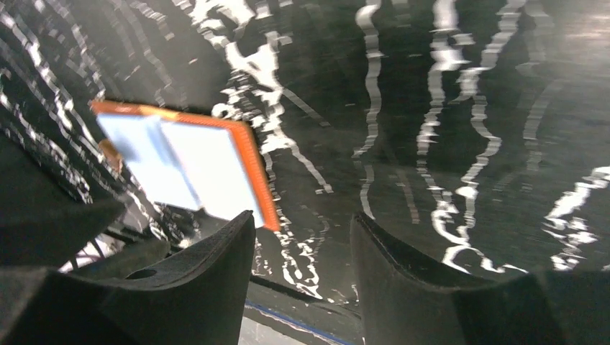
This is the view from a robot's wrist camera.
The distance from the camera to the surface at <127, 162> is 27.0 cm.
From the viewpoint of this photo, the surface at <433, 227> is 18.2 cm away.
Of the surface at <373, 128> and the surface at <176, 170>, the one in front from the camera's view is the surface at <373, 128>.
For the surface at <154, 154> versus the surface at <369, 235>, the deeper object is the surface at <154, 154>.
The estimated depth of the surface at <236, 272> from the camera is 11.1 cm.
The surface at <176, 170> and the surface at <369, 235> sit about 18.9 cm from each other.
